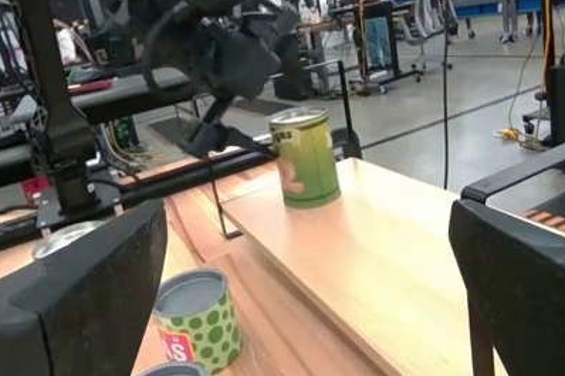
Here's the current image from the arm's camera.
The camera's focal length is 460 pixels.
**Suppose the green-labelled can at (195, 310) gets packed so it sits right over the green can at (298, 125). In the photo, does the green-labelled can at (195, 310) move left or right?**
Right.

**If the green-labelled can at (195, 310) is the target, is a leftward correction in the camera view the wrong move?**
No.

